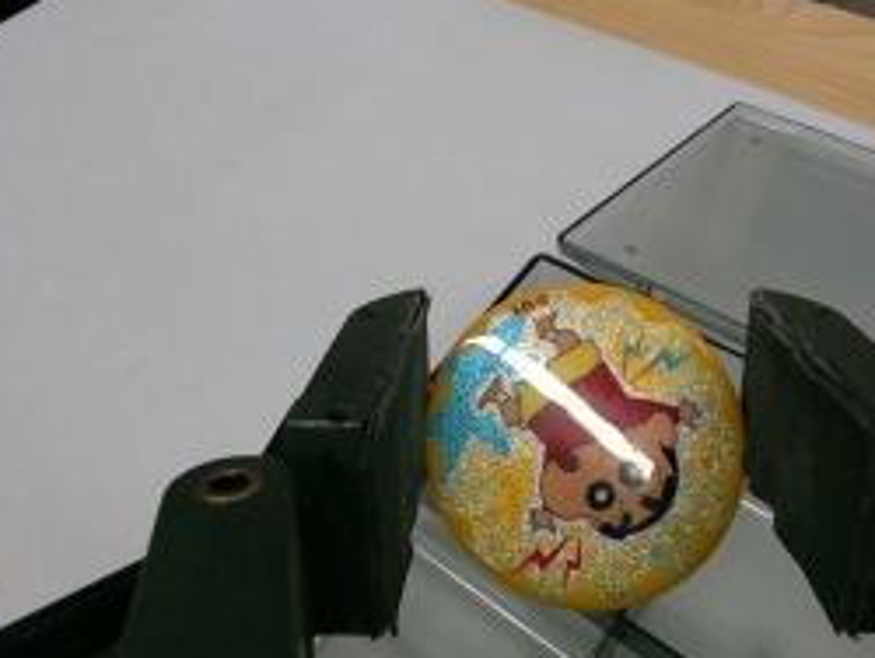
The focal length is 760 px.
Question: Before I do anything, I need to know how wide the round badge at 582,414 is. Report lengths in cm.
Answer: 3.7cm or so.

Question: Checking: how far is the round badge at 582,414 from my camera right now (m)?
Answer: Estimated at 0.088m.

